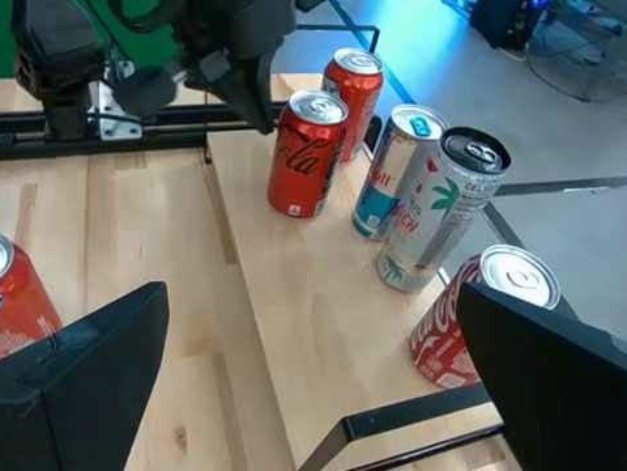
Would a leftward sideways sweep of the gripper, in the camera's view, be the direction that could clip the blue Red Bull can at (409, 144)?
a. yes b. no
b
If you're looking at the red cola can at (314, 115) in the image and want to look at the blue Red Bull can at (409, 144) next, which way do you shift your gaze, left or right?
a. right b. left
a
